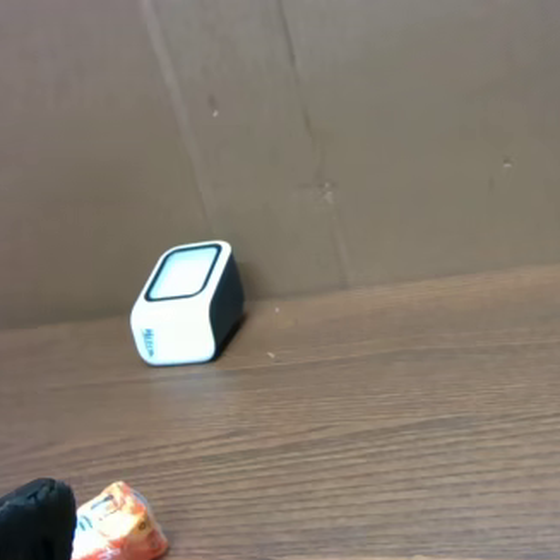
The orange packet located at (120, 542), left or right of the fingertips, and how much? 13.8 centimeters left
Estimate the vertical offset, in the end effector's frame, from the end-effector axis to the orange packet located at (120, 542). 18.0 centimeters down
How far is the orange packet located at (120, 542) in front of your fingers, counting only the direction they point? 15.6 centimeters
